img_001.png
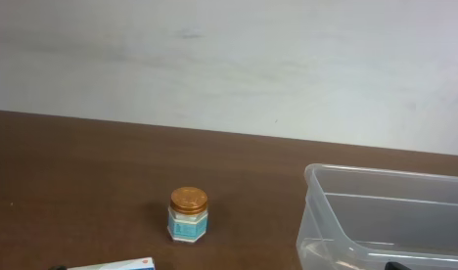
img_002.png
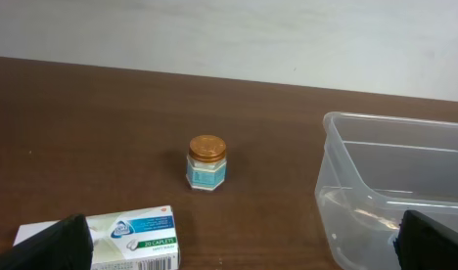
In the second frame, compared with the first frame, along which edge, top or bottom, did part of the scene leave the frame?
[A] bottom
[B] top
[B] top
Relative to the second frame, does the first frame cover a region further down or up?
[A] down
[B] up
[B] up
